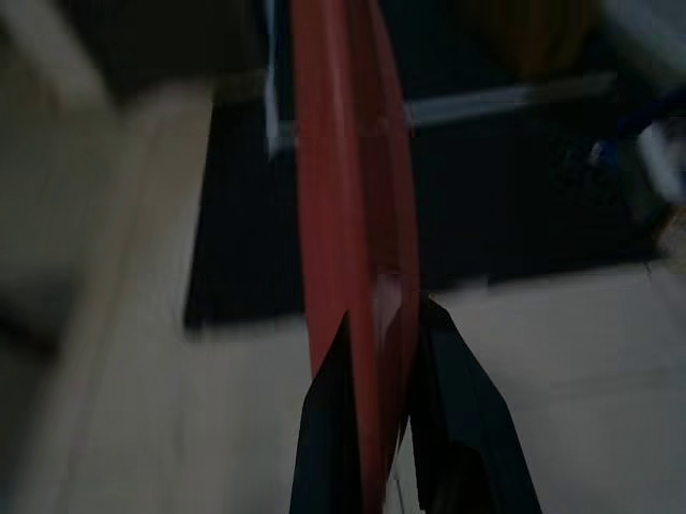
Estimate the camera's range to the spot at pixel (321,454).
The spot at pixel (321,454) sits about 65 mm away.
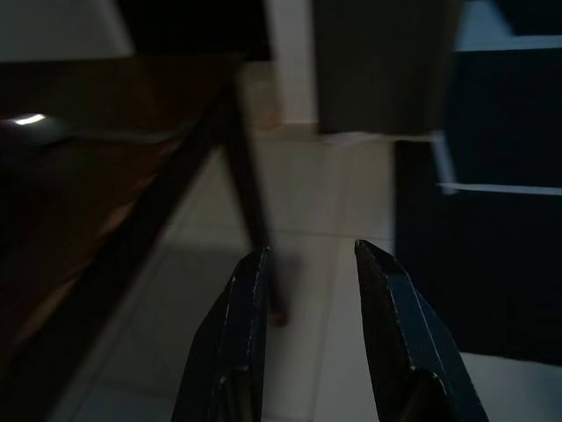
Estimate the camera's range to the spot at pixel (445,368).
The spot at pixel (445,368) sits about 65 mm away.
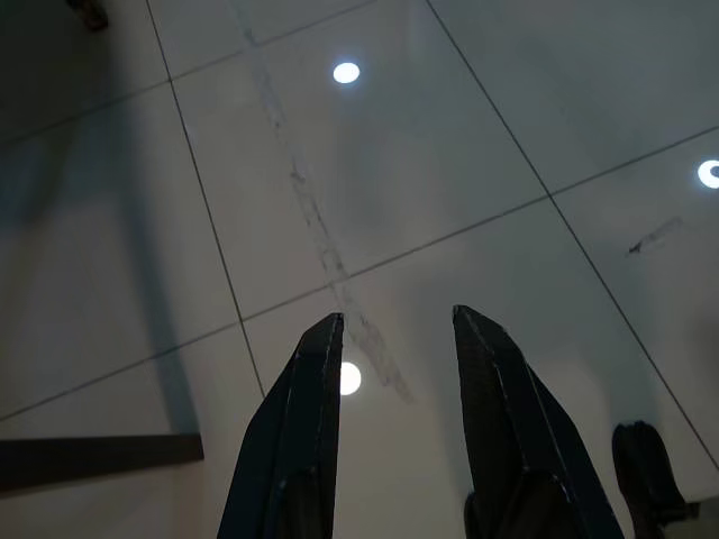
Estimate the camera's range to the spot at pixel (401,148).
The spot at pixel (401,148) sits about 859 mm away.
